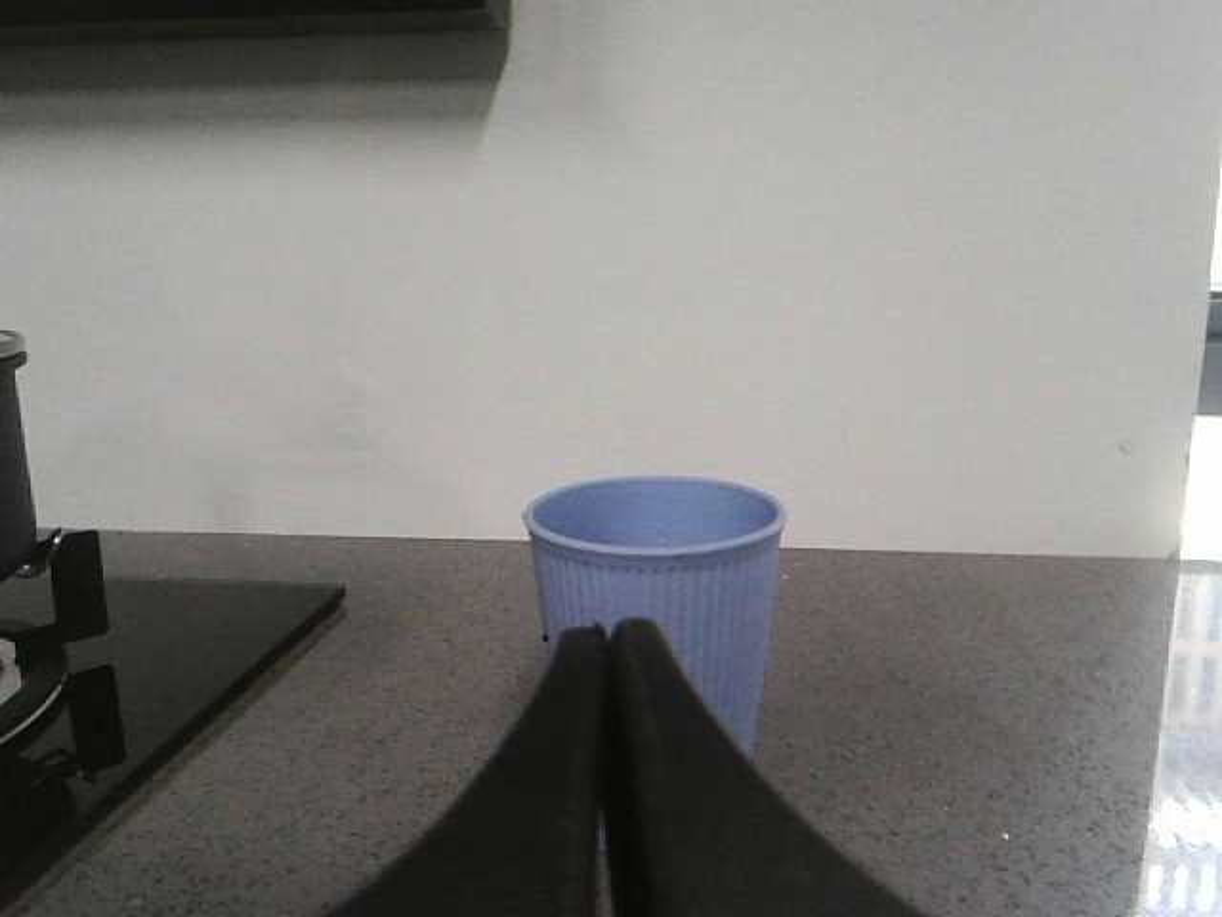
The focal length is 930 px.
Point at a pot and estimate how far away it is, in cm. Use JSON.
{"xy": [20, 535], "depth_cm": 37.6}
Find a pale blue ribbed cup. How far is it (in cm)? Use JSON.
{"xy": [680, 553], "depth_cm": 25.6}
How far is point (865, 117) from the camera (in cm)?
53.7
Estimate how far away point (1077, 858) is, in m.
0.293
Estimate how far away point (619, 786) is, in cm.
9.1
